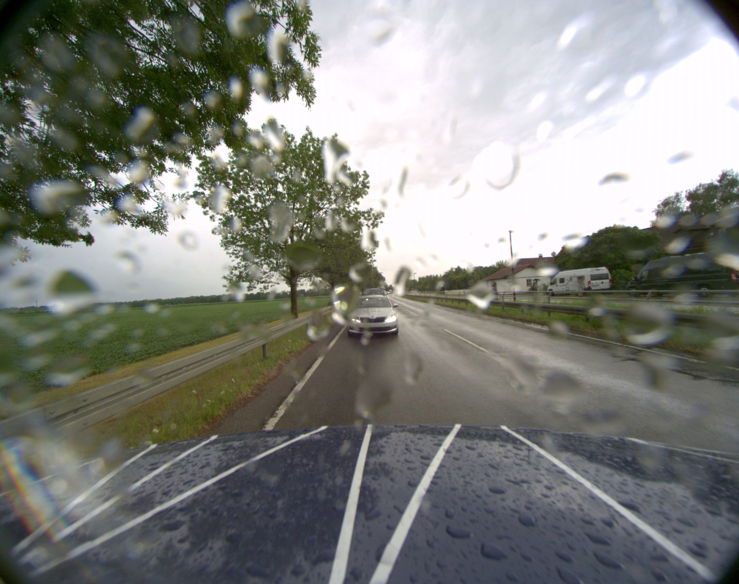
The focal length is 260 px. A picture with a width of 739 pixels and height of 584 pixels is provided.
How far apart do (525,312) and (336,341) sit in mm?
11423

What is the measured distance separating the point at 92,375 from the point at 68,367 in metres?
1.57

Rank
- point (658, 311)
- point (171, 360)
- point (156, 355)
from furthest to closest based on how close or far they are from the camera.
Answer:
point (156, 355)
point (171, 360)
point (658, 311)

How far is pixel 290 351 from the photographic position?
7.17 metres

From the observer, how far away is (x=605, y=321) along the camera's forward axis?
26.7 ft

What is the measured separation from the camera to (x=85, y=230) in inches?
231

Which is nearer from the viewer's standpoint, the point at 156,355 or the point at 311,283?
the point at 156,355

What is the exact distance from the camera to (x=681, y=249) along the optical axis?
2717cm

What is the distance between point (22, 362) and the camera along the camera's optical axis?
41.1ft

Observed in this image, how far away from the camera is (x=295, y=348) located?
7.52m

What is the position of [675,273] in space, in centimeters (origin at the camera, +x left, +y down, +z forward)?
(-2023, -146, 1722)

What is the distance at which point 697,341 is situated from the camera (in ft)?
21.5

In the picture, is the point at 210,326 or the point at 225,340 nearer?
the point at 225,340

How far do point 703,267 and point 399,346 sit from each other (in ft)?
75.2

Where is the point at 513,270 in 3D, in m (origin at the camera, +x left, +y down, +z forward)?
(-24.07, -4.13, 43.85)

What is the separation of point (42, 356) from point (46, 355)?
233 mm

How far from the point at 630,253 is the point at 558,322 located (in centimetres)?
2340

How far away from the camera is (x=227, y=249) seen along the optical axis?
16.6 meters

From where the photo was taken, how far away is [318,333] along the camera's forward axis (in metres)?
10.1

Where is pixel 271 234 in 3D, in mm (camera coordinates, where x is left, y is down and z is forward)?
(6884, -4180, 18030)

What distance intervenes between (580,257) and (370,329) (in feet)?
96.5

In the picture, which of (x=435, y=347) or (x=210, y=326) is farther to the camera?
(x=210, y=326)

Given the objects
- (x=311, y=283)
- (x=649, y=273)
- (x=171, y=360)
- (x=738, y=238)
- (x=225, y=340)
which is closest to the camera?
(x=171, y=360)
